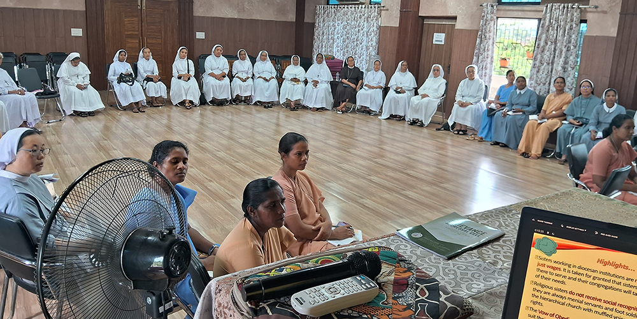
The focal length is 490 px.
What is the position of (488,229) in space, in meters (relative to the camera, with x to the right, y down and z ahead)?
(0.63, 0.26, 1.83)

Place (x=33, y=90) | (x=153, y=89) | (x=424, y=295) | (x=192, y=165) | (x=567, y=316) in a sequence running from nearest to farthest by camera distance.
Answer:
(x=567, y=316) → (x=424, y=295) → (x=192, y=165) → (x=33, y=90) → (x=153, y=89)

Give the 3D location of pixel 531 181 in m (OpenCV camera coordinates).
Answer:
(2.40, 0.25, 5.58)

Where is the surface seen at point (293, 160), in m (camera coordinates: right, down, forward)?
(-0.14, 0.01, 2.78)

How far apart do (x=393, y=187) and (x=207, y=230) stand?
2131 mm

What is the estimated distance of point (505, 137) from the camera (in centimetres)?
739

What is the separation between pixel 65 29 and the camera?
991 cm

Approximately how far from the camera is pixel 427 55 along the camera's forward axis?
1009cm

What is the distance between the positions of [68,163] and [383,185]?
3.44 m

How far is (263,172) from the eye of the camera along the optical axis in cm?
544

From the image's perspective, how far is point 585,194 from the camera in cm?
235

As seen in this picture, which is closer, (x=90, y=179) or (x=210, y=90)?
(x=90, y=179)

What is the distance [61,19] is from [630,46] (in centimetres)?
994

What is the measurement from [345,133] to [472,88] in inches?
91.6

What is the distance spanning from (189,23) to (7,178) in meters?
9.86

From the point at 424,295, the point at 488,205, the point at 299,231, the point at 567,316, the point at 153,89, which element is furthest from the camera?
the point at 153,89

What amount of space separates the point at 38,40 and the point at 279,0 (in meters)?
5.53

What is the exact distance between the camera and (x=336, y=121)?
8.98 metres

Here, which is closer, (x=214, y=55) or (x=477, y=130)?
(x=477, y=130)

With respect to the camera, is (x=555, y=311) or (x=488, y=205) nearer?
(x=555, y=311)

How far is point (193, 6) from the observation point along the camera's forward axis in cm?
1134

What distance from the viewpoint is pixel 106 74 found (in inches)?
407

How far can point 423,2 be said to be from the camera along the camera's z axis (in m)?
9.75
